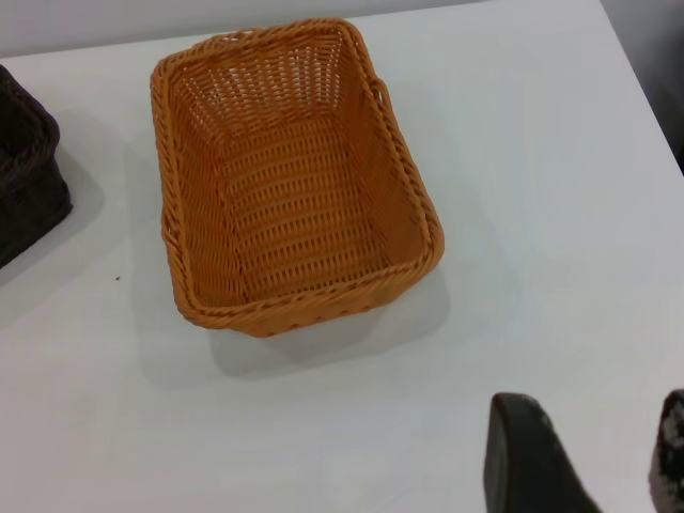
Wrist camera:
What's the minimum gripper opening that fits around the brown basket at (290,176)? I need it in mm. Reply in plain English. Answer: That'd be about 191 millimetres.
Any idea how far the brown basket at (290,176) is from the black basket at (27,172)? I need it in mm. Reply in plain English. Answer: Close to 219 millimetres.
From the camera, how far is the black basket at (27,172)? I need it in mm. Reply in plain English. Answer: 532 millimetres.
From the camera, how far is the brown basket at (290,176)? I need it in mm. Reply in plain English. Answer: The depth is 600 millimetres.
